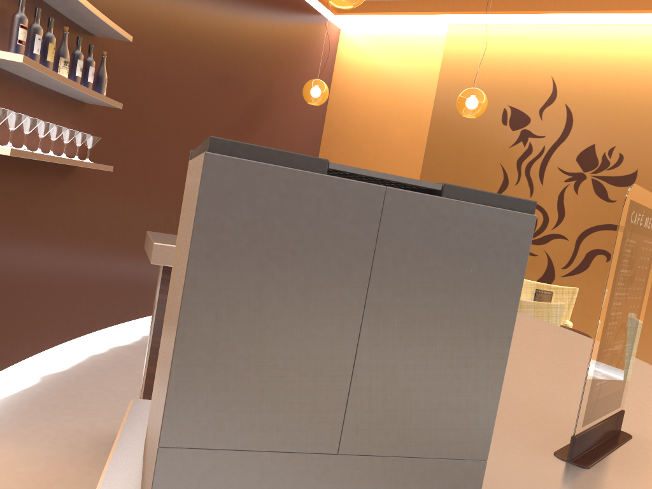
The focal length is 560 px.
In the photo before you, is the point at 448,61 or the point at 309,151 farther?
the point at 309,151

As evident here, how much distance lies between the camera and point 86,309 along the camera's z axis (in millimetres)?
4293

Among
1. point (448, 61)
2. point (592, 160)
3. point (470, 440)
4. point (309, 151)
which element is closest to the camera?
point (470, 440)

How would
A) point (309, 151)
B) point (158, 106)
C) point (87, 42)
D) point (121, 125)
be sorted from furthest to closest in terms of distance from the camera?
point (309, 151), point (158, 106), point (121, 125), point (87, 42)

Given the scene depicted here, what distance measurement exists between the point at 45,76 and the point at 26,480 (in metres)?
1.91

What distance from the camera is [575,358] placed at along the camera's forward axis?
160 cm

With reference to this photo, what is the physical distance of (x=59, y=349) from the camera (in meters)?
4.21

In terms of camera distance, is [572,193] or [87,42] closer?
[87,42]

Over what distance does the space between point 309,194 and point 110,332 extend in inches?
193

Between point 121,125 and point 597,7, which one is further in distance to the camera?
point 597,7

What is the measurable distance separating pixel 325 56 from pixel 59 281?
494 cm

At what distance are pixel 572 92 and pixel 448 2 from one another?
1.75 metres

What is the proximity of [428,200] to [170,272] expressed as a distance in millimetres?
2384

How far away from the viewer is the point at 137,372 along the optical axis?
4014 mm

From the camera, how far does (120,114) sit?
4.25 m

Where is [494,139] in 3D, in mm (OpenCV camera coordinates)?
(2006, -1255, 6725)

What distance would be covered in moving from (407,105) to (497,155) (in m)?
1.35

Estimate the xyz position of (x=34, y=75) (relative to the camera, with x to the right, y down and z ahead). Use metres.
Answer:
(-1.49, -0.86, 2.88)

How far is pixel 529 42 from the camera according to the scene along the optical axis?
656 centimetres

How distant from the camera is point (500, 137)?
6.69 metres

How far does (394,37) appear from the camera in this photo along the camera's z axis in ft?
24.1

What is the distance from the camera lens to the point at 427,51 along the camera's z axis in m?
7.14

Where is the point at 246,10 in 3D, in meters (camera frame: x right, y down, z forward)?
(-0.82, -2.42, 5.85)
